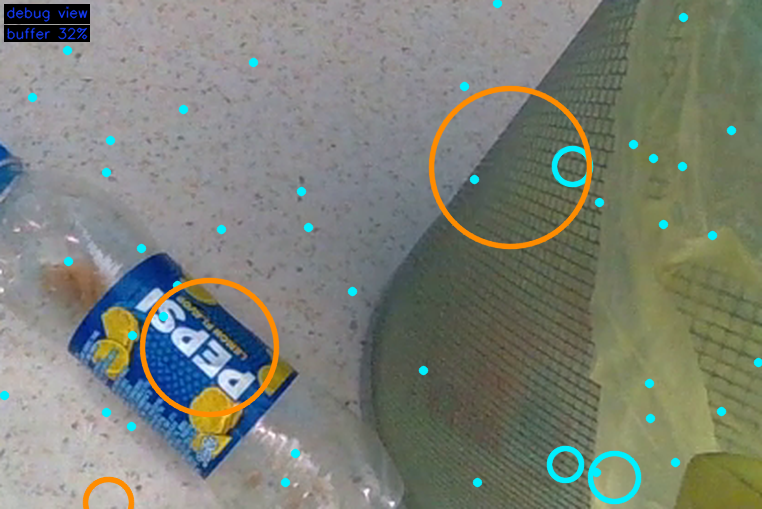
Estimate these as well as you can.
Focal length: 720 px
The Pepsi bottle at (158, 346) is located 0.191 metres from the end effector's fingertips.
